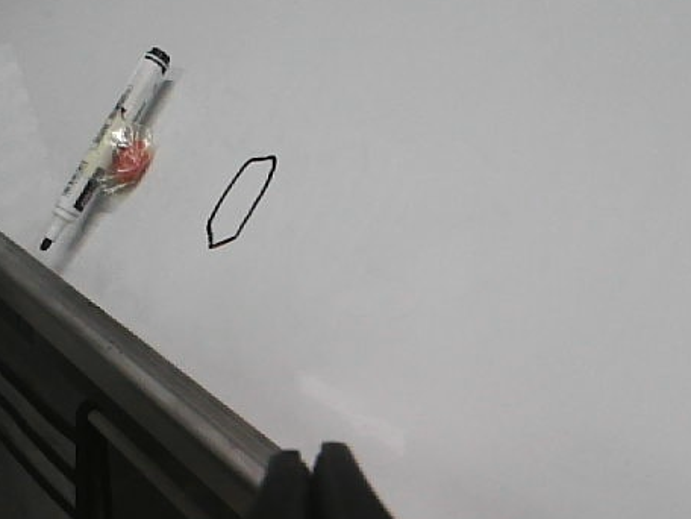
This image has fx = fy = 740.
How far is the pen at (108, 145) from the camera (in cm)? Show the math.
Actual span ≈ 13.5 cm
Edges: (48, 248), (164, 52)
Apparent span = √((164 − 48)² + (248 − 52)²) = 228 px
Distance = focal length × actual span ÷ apparent span = 740 × 13.5 ÷ 228 = 43.8 cm
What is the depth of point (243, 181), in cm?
39.5
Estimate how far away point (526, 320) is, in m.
0.280
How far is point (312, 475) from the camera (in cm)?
10.2
